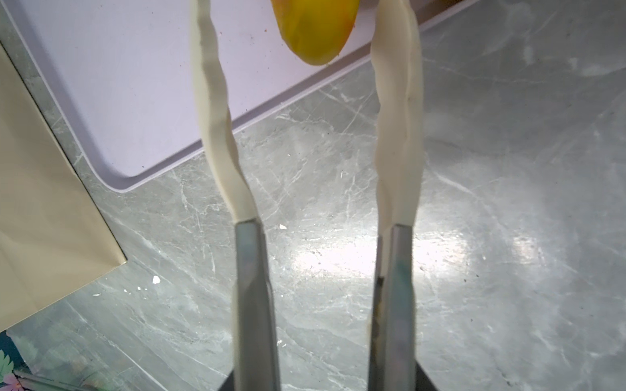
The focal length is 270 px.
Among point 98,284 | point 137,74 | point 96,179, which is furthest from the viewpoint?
point 98,284

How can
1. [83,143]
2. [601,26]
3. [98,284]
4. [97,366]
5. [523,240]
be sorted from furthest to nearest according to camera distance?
[97,366], [98,284], [83,143], [523,240], [601,26]

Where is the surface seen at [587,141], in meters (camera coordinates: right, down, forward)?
(0.131, -0.024, 0.122)

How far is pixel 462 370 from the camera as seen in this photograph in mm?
181

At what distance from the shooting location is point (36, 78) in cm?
26.8

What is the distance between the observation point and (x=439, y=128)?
0.146 m

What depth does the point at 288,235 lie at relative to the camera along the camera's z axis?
0.206m

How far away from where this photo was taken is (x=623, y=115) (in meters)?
0.115

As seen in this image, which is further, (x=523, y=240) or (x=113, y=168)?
(x=113, y=168)

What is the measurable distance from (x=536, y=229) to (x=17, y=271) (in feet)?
1.234

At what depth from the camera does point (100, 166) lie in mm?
254

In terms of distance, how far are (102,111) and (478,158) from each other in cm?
29.1

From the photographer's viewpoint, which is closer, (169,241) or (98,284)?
(169,241)

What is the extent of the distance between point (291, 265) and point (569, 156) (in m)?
0.181

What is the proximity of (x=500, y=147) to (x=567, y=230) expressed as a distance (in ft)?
0.181

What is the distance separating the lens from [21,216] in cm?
24.2

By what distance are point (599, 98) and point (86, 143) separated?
359 mm

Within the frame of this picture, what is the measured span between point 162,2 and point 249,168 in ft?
0.381

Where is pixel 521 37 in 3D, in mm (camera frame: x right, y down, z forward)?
(97, -69, 122)

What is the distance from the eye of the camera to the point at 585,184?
0.127m

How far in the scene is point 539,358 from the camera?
0.159 meters

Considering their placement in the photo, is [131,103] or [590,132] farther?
[131,103]

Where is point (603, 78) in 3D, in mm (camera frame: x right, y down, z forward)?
(130, -49, 115)
